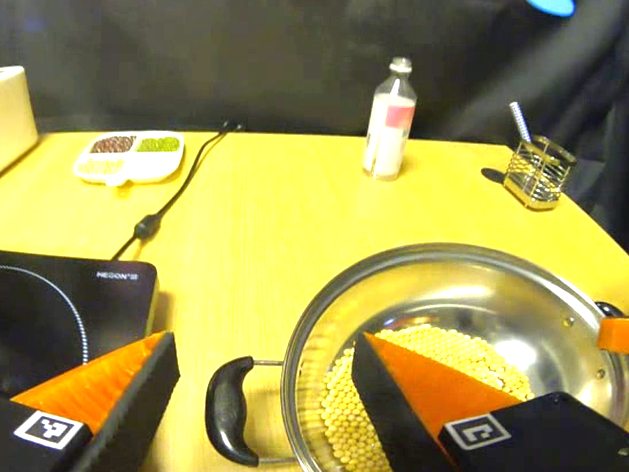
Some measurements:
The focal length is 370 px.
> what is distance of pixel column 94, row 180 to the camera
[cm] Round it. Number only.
42
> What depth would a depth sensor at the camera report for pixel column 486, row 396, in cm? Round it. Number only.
10
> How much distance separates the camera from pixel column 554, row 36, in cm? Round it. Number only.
47
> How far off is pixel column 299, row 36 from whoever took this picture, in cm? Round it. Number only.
50
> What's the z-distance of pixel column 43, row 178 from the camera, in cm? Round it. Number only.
42
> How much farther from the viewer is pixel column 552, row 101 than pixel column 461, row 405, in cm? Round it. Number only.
47
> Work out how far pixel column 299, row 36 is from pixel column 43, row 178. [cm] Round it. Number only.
47
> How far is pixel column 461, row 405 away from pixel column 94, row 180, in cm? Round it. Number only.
49
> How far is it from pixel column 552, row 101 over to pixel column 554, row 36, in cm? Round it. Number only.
15
